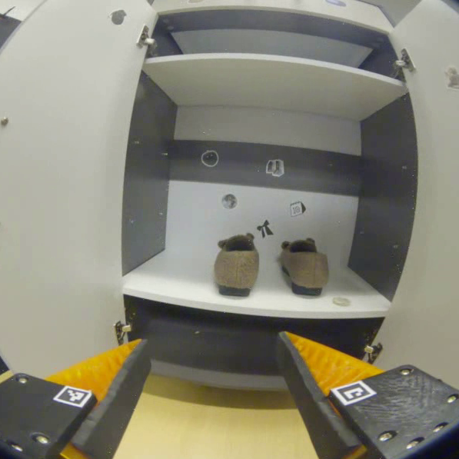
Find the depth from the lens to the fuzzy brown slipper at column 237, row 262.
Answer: 0.419 meters
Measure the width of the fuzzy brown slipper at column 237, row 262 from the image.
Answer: 0.078 meters
